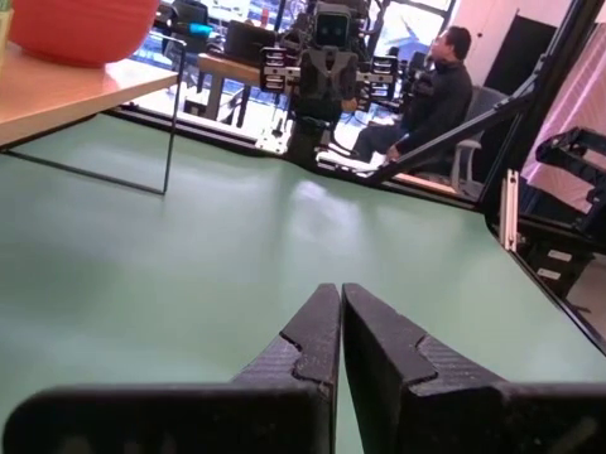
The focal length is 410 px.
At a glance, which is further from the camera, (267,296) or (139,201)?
(139,201)

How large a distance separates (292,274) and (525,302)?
0.329 metres

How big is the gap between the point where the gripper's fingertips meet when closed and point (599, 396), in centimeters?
7.6

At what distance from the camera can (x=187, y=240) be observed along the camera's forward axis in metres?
0.442

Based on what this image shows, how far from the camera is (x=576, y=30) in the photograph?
691 millimetres

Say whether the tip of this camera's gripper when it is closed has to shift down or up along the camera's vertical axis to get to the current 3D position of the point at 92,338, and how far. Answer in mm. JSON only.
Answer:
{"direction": "down", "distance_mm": 61}

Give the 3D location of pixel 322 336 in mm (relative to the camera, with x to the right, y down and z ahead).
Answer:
(4, 20, 74)

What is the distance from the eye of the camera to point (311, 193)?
680mm

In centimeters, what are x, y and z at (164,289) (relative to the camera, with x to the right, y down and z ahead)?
(-12.2, 5.5, 35.9)

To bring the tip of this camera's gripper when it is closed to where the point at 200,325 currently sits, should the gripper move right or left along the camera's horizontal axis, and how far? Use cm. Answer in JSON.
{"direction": "left", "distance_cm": 9.4}

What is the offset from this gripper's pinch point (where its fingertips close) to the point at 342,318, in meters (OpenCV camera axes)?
(-0.001, 0.000, -0.020)

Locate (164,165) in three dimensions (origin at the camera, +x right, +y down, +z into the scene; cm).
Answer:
(-20.6, -9.1, 60.8)

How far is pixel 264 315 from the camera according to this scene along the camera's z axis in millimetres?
365

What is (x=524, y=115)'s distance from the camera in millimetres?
739

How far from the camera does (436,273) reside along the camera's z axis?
0.544 metres

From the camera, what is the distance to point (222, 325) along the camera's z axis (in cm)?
34.0

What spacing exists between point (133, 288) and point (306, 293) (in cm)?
16.4

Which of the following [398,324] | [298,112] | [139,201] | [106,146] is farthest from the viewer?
[298,112]

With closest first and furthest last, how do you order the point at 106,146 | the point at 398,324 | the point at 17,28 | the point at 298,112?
the point at 398,324 < the point at 17,28 < the point at 106,146 < the point at 298,112

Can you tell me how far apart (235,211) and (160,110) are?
0.420 metres

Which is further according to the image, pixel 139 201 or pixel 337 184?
pixel 337 184

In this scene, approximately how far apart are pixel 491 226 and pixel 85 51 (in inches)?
28.42

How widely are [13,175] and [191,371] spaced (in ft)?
1.111

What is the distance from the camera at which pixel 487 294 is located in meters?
0.529

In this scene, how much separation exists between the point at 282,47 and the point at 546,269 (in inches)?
26.53

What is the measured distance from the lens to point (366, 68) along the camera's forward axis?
1.860 ft

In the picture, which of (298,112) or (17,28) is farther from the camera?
(298,112)
